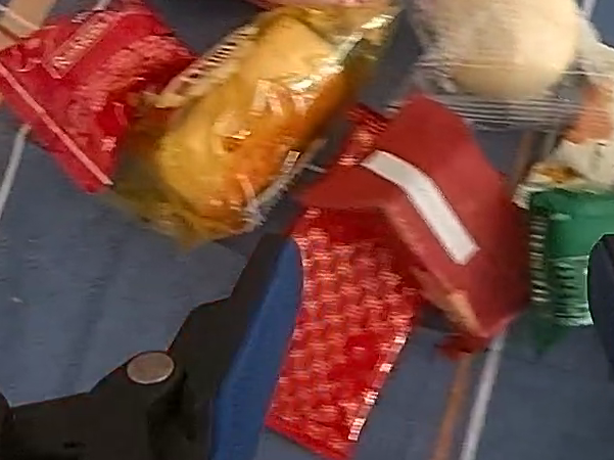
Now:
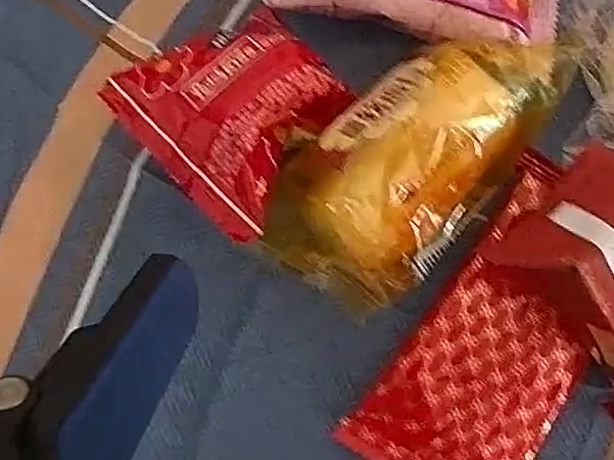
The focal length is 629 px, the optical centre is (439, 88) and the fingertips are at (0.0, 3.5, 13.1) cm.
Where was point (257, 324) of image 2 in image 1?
[124, 276]
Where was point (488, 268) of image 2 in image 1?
[322, 215]
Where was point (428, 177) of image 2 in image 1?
[252, 130]
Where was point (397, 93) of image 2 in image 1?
[222, 54]
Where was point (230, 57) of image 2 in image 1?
[86, 31]
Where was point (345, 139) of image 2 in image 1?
[176, 97]
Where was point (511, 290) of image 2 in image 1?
[344, 236]
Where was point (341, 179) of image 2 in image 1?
[172, 134]
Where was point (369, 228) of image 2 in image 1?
[199, 177]
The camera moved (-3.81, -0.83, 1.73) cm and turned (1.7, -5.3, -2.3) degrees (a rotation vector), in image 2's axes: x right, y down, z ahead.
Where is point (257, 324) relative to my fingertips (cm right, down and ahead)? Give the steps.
Same point in image 1: (124, 276)
Lens distortion: too large to triangulate
Depth by eye ≈ 18.7 cm
Right of the camera ≈ -5.9 cm
Down from the camera ≈ 7.6 cm
Offset = (right, down, depth) - fingertips = (-5.9, 7.6, 18.7) - (0.0, 3.5, 13.1) = (-5.9, 4.1, 5.6) cm
Between the fingers? no
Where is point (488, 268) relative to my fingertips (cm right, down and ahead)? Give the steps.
Same point in image 1: (322, 215)
Lens distortion: small
Corrected for the turn = (322, 215) rotated by (-1.7, 5.3, 2.3) degrees = (375, 229)
Disparity in x = 375 - 488 = -113 px
Pixels from centre = 375 - 439 = -64 px
Depth = (focal length × move right - pixels from centre × move ahead) / disparity = (629 × (-3.81) - (-64) × 1.73) / (-113) = (-2396.49 - (-110.72)) / (-113) = -2285.77 / (-113) = 20.2 cm
Right of the camera ≈ 1.6 cm
Down from the camera ≈ 6.0 cm
Offset = (right, down, depth) - fingertips = (1.6, 6.0, 20.2) - (0.0, 3.5, 13.1) = (1.6, 2.5, 7.1) cm
Between the fingers? no
